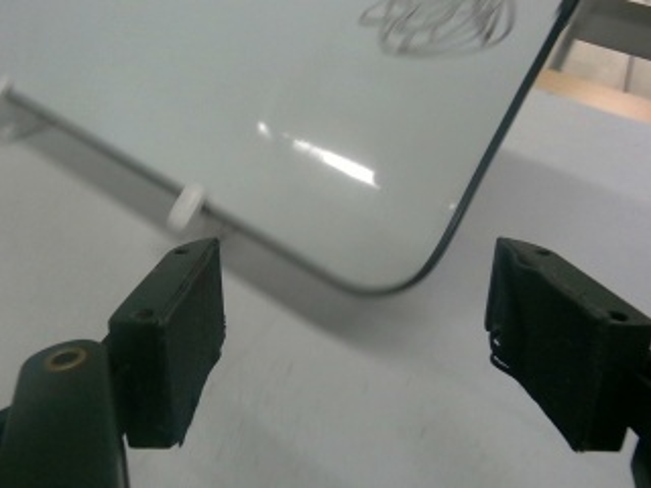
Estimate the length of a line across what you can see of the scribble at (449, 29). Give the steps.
Real span ≈ 5.7 cm
Edge pixels: (377, 29), (511, 29)
Apparent span = 511 − 377 = 134 px
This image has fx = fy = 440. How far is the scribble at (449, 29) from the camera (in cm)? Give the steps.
Depth = focal length × real span / apparent span = 440 × 5.7 / 134 = 18.7 cm
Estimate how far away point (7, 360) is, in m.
0.19
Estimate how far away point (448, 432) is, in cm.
17.9
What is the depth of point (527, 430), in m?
0.18
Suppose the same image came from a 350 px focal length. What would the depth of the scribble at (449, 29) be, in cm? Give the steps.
Depth = focal length × real span / apparent span = 350 × 5.7 / 134 = 14.9 cm
